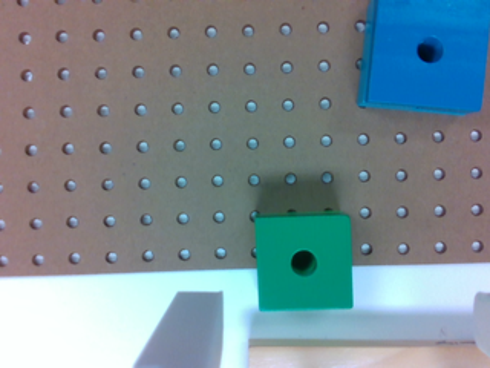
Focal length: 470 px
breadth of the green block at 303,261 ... 57 mm.
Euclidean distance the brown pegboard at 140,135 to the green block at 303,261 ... 137 mm.
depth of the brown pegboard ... 315 mm.
